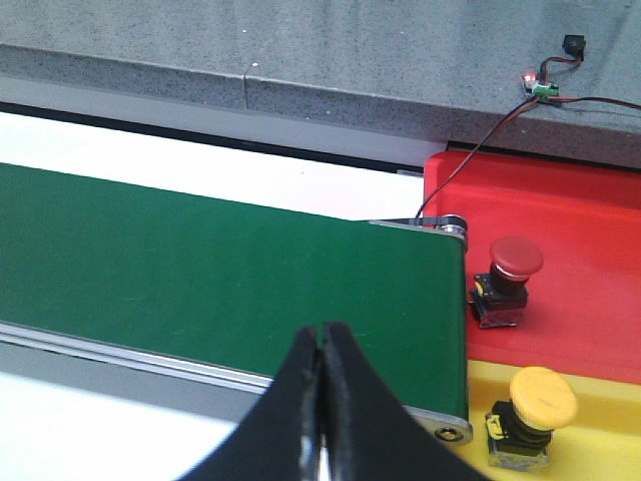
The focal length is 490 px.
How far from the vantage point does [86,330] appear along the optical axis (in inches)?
12.44

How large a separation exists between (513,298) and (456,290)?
0.216ft

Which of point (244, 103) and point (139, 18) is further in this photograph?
point (139, 18)

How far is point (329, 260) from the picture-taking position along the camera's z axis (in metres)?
0.37

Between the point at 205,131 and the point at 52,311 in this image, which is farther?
the point at 205,131

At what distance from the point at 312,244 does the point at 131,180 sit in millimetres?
260

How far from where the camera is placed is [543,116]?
47.9 cm

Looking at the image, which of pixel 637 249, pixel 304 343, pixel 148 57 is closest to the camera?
pixel 304 343

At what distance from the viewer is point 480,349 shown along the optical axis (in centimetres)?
36.8

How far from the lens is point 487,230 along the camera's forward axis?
498 millimetres

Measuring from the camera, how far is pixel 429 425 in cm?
28.7

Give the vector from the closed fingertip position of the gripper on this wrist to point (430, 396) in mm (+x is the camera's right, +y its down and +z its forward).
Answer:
(64, 67, 177)

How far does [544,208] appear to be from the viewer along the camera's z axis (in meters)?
0.53

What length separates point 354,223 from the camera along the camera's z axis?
39.5 centimetres

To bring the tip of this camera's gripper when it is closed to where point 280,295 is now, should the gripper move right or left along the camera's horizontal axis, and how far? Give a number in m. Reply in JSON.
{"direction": "left", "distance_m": 0.028}

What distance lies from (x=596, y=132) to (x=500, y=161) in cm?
9.0

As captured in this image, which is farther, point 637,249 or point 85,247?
point 637,249

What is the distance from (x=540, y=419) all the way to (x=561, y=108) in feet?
1.08

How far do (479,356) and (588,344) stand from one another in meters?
0.11

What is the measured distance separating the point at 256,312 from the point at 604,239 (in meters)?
0.37

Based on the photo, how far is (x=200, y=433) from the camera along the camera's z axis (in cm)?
34.2

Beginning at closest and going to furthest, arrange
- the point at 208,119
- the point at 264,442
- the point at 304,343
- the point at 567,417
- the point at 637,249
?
the point at 264,442
the point at 304,343
the point at 567,417
the point at 637,249
the point at 208,119

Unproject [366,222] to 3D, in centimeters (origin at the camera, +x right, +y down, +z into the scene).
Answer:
(3.9, -0.5, 39.7)

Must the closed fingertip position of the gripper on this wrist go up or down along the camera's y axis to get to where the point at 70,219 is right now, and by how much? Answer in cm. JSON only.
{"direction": "up", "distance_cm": 3.9}

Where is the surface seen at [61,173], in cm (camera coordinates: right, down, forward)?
(-21.9, -4.7, 42.6)

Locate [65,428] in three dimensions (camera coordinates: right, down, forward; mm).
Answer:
(-173, 137, 341)

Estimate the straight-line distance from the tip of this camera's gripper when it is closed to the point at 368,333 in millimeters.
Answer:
212
